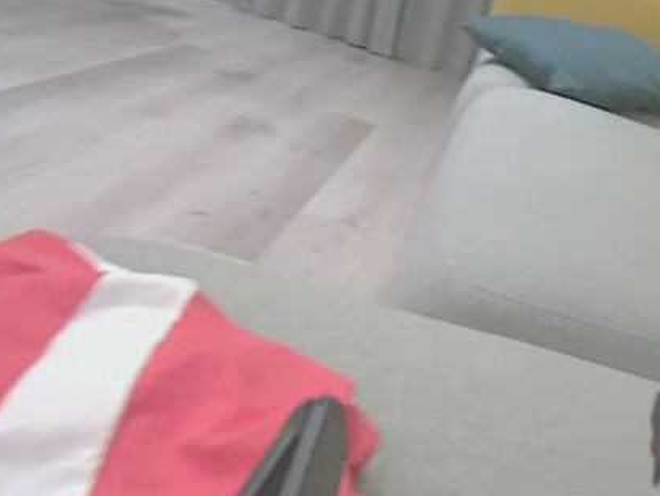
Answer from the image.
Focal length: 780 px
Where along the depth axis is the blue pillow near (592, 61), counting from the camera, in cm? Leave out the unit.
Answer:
167.8
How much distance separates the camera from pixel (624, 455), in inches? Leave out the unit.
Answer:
14.5
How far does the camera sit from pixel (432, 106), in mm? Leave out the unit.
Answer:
3045
